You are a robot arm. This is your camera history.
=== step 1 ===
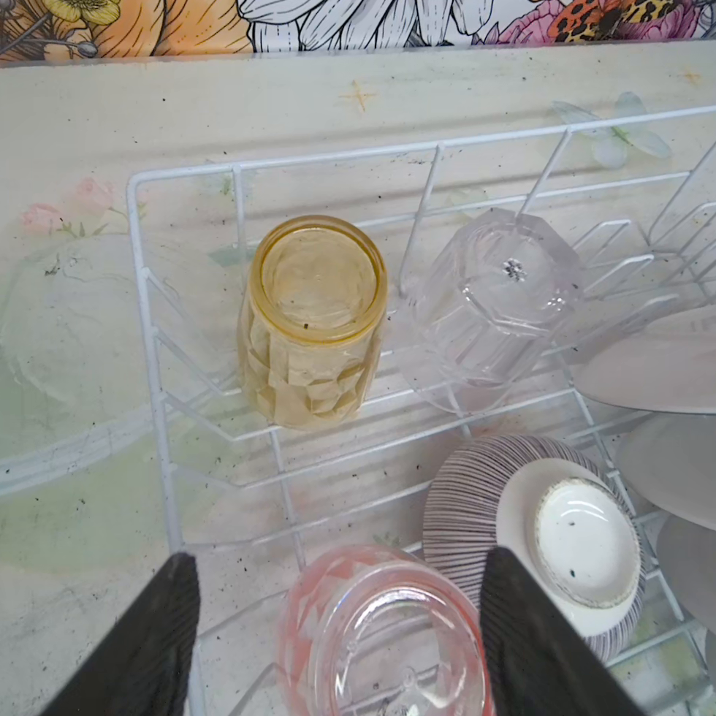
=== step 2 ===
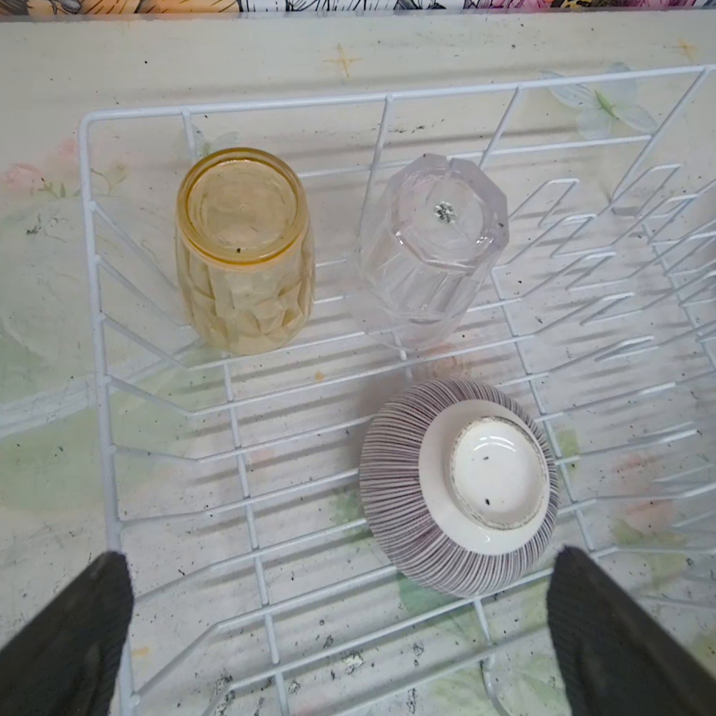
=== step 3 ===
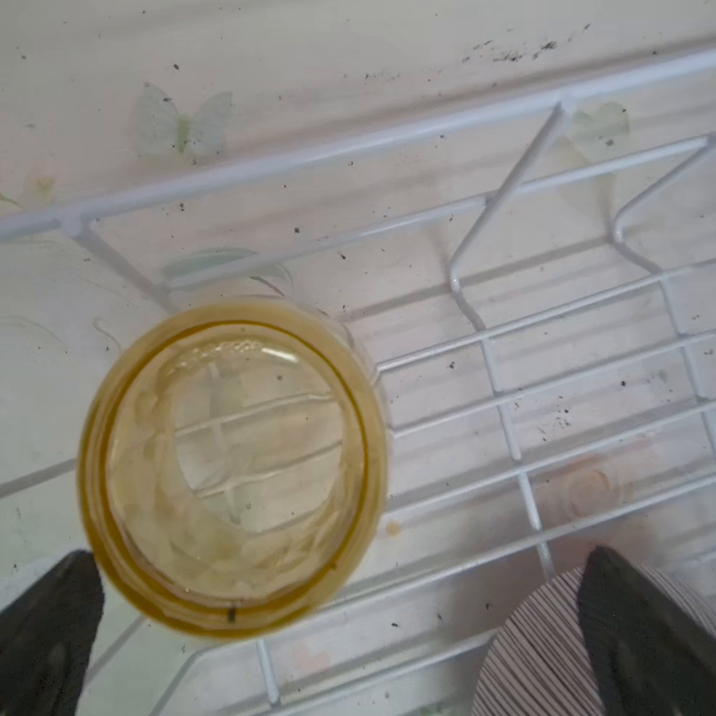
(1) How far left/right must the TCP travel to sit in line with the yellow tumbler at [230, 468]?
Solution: left 4 cm
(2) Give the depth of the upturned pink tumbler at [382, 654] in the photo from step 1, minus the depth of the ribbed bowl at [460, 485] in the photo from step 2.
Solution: -7 cm
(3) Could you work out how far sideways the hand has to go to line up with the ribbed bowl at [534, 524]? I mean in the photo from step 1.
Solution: right 9 cm
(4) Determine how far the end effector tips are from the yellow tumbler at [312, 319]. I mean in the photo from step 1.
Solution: 12 cm
